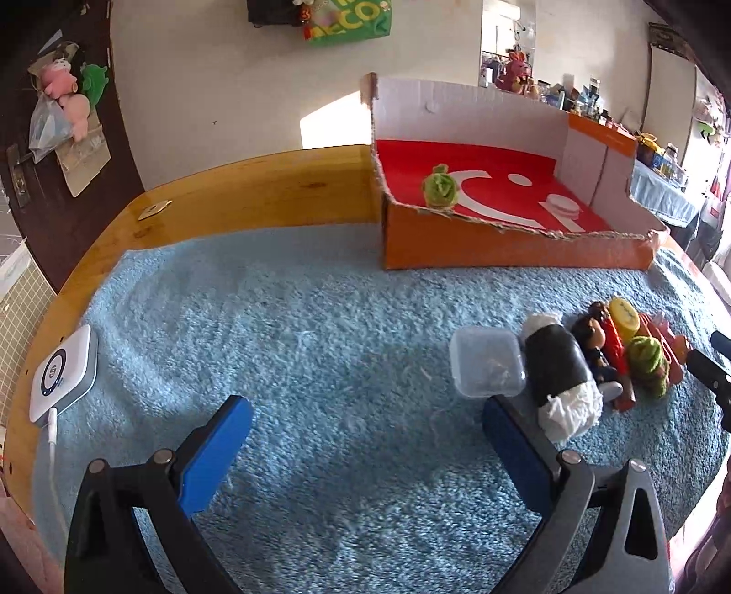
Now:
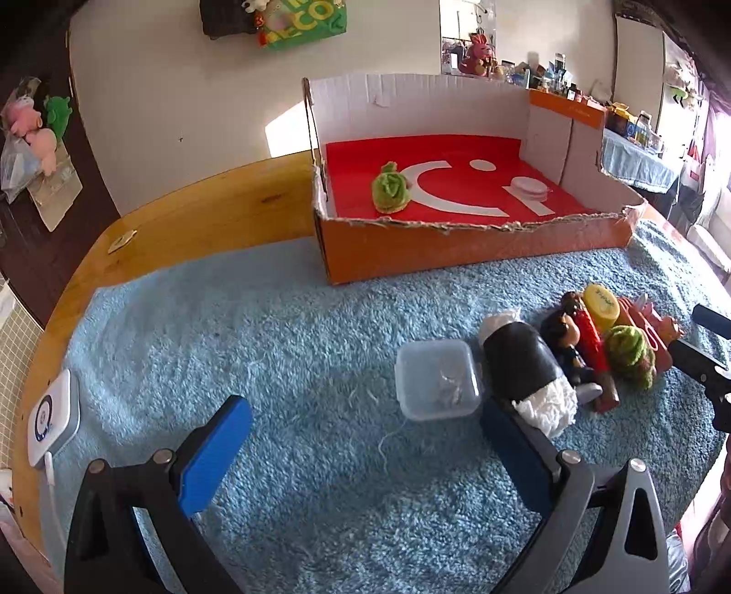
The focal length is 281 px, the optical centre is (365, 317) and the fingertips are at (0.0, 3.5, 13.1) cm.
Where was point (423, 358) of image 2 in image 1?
[476, 341]
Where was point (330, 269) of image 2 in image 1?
[386, 253]
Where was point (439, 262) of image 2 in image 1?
[484, 261]
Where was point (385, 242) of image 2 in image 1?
[441, 235]
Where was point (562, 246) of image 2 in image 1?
[591, 261]
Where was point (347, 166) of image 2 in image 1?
[398, 163]
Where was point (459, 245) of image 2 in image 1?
[506, 246]
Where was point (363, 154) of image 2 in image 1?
[412, 154]
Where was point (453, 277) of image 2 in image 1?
[497, 276]
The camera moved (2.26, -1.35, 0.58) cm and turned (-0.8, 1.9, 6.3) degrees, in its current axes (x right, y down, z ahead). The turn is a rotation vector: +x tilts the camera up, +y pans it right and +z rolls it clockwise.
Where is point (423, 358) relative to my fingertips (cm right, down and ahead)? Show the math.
In image 1: (476, 341)
Lens distortion: too large to triangulate
Depth ≈ 13.0 cm
Right of the camera = (x - centre x) * depth / focal length = (423 - 365) * 13.0 / 281 = 2.7 cm
Down from the camera = (y - centre y) * depth / focal length = (358 - 317) * 13.0 / 281 = 1.9 cm
Offset = (right, down, depth) - fingertips = (2.7, 1.9, 13.0) - (0.0, 3.5, 13.1) = (2.7, -1.6, -0.1) cm
Is that point where the fingertips would close? maybe
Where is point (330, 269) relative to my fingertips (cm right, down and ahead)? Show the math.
In image 1: (386, 253)
Lens distortion: small
Without the rotation = (386, 253) rotated by (0.8, -1.9, -6.3) degrees = (369, 248)
Parallax in x = 369 - 330 = 39 px
Pixels from centre = 369 - 365 = 4 px
Depth = (focal length * move right - pixels from centre * move ahead) / parallax = (281 * 2.26 - 4 * 0.58) / 39 = (635.06 - 2.32) / 39 = 632.74 / 39 = 16.2 cm
Right of the camera = (x - centre x) * depth / focal length = (330 - 365) * 16.2 / 281 = -2.0 cm
Down from the camera = (y - centre y) * depth / focal length = (269 - 317) * 16.2 / 281 = -2.8 cm
Offset = (right, down, depth) - fingertips = (-2.0, -2.8, 16.2) - (0.0, 3.5, 13.1) = (-2.0, -6.3, 3.1) cm
Is that point where the fingertips would close? no
